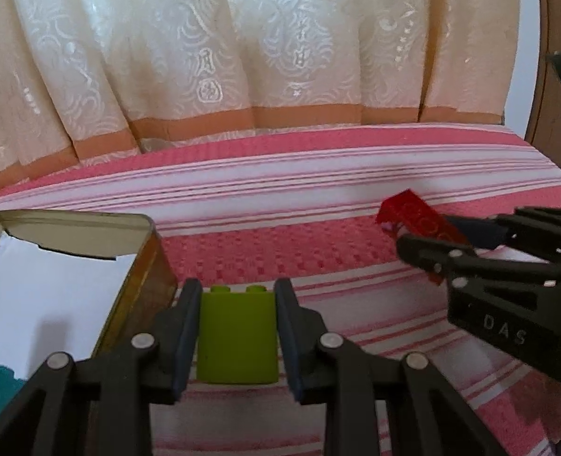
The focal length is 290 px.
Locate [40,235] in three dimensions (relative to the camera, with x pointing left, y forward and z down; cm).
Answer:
(20.2, 18.1, 1.0)

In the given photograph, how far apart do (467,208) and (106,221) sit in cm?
31.0

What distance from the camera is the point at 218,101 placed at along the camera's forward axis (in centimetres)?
31.2

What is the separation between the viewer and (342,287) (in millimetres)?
181

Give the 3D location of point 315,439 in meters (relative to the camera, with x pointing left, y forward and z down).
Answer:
(-0.021, 0.111, 0.102)

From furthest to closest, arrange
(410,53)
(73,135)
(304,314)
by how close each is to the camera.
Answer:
(410,53) → (73,135) → (304,314)

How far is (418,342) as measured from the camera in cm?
14.8

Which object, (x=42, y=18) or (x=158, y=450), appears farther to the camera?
(x=42, y=18)

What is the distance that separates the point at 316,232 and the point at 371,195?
2.96 inches

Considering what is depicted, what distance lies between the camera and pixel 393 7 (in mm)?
272

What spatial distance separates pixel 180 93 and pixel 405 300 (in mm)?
311

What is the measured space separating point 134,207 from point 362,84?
328mm

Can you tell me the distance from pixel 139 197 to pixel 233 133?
0.489ft

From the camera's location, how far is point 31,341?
12.6 centimetres

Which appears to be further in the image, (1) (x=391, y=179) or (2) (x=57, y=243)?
(1) (x=391, y=179)

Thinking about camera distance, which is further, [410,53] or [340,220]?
[410,53]

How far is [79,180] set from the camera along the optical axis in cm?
28.8

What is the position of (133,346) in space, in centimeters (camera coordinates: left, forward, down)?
(4.1, 7.0, 3.5)

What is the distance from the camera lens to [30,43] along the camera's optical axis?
0.175 meters

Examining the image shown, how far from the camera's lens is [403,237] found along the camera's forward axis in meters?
0.161

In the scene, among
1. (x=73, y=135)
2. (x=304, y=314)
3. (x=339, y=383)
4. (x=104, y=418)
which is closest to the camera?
(x=104, y=418)

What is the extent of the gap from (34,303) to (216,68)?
0.974 feet

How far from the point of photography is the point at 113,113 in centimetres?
28.2
